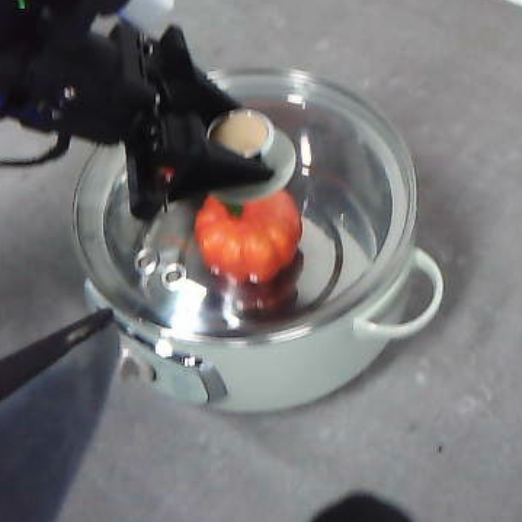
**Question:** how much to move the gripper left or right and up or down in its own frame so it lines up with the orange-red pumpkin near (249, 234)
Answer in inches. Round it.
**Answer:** The gripper should go 3in left and 5in down.

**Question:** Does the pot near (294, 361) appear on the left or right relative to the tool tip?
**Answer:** left

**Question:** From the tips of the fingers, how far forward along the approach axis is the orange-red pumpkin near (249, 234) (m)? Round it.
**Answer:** 0.33m.

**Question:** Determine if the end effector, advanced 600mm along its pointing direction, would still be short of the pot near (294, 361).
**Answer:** no

